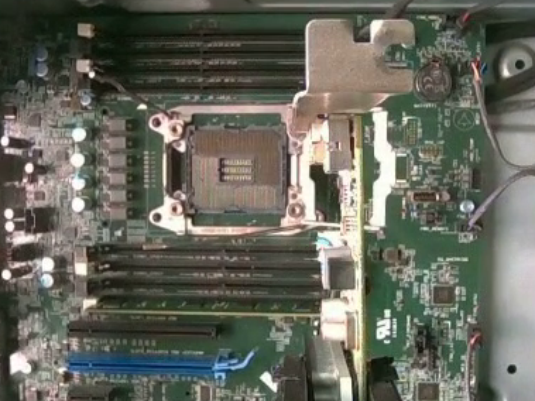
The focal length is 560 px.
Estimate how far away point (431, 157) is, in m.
0.323
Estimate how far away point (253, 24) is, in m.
0.322
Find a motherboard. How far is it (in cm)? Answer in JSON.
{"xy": [188, 239], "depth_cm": 32.9}
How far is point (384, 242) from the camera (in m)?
0.326
